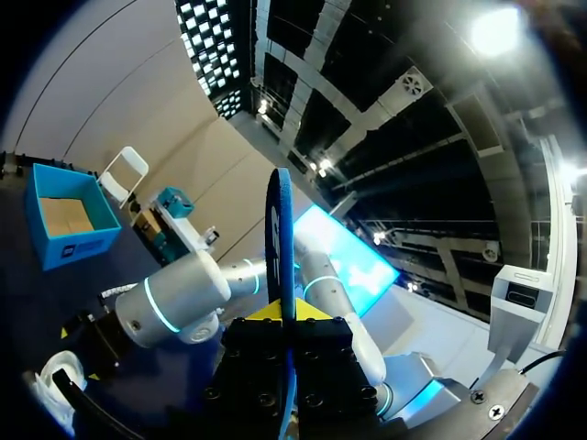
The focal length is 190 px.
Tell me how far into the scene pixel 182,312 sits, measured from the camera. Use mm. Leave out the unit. 217
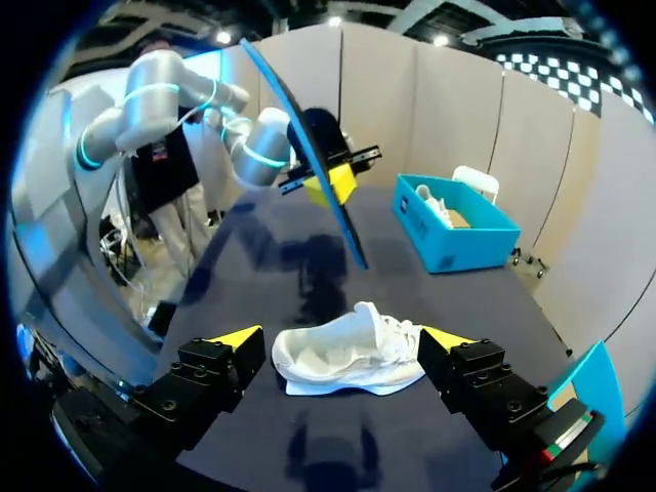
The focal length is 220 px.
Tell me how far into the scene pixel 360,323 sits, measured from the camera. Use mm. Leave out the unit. 292
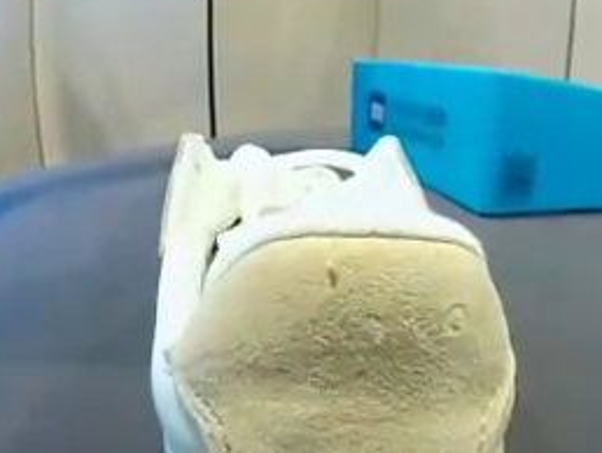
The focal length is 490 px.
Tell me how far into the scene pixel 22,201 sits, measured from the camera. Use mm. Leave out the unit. 637
